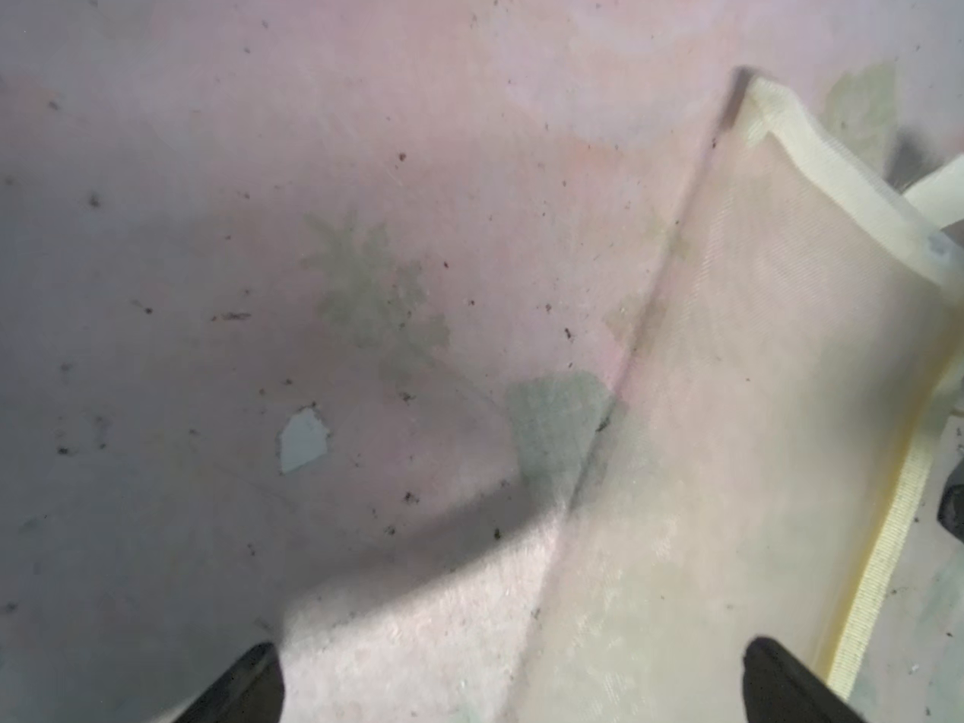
Prompt: Exercise: find the lateral displacement from the fingertips to the pouch seen at column 746, row 423. (Unit: cm) Format: JSON Positive means left.
Response: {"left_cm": -6.7}

Prompt: How far in front of the end effector tip, along its axis, is the pouch seen at column 746, row 423? (Unit: cm) Format: JSON
Response: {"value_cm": 6.2}

